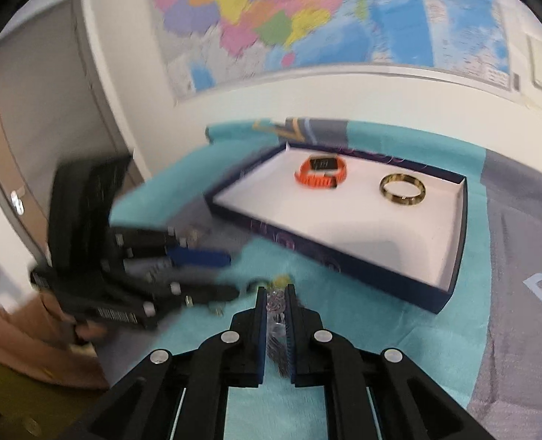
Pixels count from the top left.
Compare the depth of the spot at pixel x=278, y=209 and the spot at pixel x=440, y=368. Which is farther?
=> the spot at pixel x=278, y=209
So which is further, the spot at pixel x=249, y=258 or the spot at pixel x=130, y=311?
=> the spot at pixel x=249, y=258
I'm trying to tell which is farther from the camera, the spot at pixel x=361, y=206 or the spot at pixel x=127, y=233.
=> the spot at pixel x=361, y=206
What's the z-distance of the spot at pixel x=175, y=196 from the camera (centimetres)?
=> 39.6 cm
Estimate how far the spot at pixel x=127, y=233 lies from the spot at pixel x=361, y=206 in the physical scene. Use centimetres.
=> 25.1 cm
